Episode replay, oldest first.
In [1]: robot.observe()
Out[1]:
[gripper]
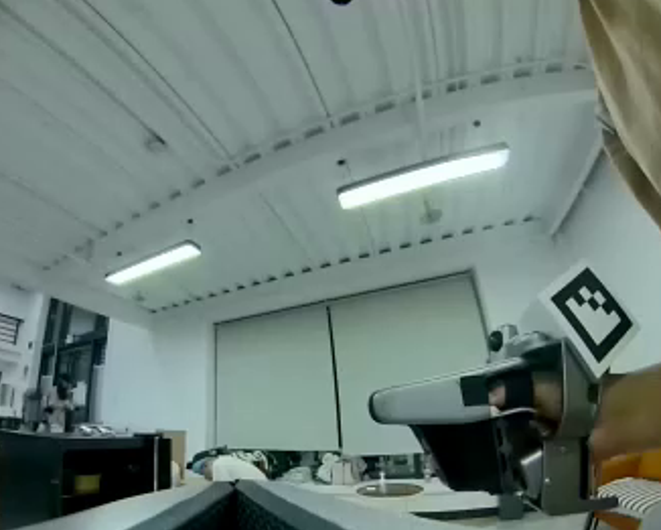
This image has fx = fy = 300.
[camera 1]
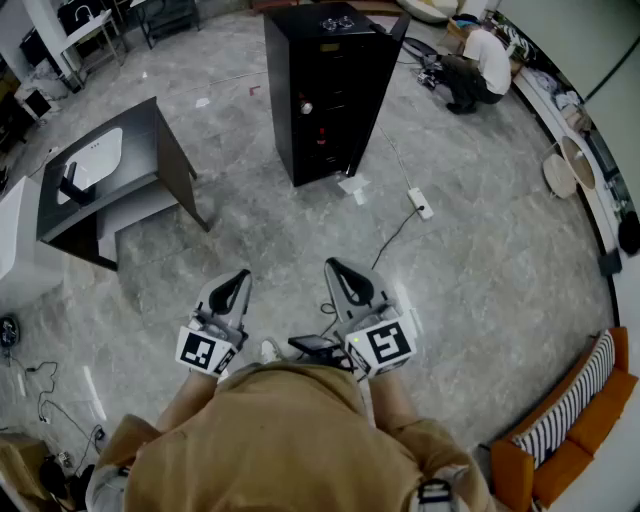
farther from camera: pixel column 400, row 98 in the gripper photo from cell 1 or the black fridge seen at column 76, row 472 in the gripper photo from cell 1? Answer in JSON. {"value": "pixel column 400, row 98 in the gripper photo from cell 1"}
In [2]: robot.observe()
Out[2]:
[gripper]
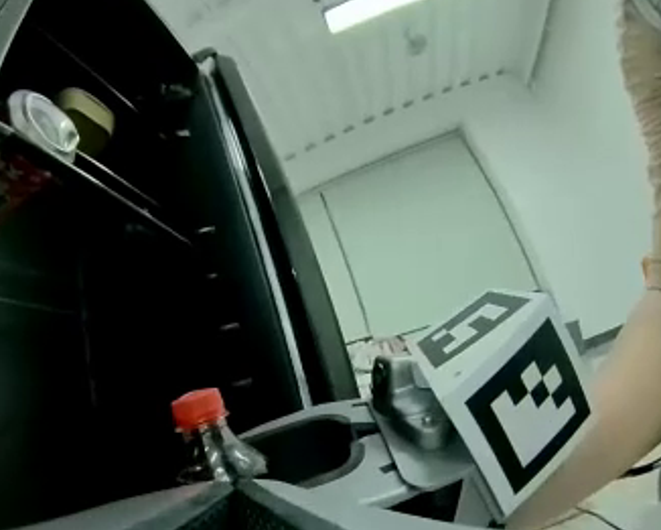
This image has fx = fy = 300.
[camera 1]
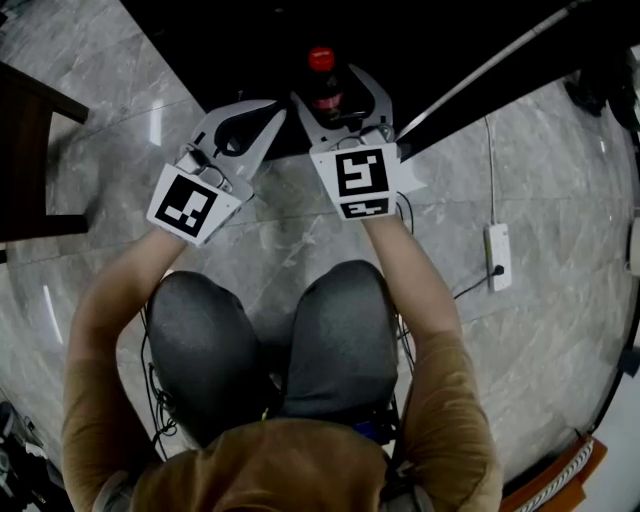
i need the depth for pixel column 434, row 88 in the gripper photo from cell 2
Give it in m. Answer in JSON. {"value_m": 3.47}
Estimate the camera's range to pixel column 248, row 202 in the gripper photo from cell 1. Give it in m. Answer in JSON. {"value_m": 2.65}
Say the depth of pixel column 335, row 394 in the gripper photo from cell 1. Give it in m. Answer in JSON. {"value_m": 3.55}
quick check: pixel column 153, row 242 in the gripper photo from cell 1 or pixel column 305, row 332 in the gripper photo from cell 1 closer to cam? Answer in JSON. {"value": "pixel column 153, row 242 in the gripper photo from cell 1"}
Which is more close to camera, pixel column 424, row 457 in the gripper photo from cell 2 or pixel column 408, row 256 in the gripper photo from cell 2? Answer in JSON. {"value": "pixel column 424, row 457 in the gripper photo from cell 2"}
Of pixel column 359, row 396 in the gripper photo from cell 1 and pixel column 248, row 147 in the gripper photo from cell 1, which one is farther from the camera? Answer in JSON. {"value": "pixel column 359, row 396 in the gripper photo from cell 1"}
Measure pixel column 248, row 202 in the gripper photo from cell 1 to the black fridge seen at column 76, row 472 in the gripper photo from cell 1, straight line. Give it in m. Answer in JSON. {"value_m": 2.39}
